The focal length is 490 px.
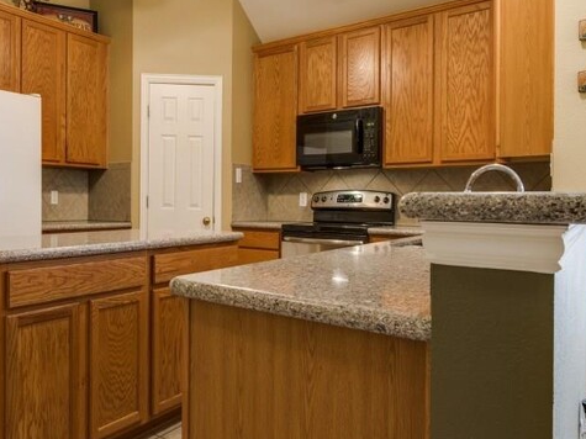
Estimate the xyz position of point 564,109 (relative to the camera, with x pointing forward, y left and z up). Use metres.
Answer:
(2.62, -1.32, 0.55)

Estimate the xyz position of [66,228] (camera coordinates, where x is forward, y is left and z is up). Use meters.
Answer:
(3.40, 1.68, -0.07)

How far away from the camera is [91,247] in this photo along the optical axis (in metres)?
1.76

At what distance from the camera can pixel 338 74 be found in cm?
405

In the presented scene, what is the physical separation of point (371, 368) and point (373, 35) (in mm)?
3489

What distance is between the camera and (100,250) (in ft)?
5.92

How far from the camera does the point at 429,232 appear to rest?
0.71 meters

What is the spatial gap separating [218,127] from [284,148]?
0.61 m

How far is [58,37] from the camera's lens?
143 inches

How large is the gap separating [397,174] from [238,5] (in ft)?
6.61

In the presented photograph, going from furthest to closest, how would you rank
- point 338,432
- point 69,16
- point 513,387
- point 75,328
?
1. point 69,16
2. point 75,328
3. point 338,432
4. point 513,387

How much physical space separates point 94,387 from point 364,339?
1374 mm

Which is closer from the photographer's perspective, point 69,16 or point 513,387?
point 513,387

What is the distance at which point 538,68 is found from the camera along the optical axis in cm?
287

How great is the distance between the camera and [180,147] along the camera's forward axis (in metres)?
4.06

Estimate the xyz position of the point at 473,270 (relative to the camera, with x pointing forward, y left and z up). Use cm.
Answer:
(70, -23, -7)

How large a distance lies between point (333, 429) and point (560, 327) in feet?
1.37

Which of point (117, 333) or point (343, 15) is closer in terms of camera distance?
point (117, 333)

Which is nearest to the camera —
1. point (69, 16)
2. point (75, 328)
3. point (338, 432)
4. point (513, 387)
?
point (513, 387)

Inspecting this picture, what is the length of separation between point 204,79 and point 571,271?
3639 millimetres

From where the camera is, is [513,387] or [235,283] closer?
[513,387]

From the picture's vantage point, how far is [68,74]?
3706 millimetres

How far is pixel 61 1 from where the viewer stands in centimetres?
394
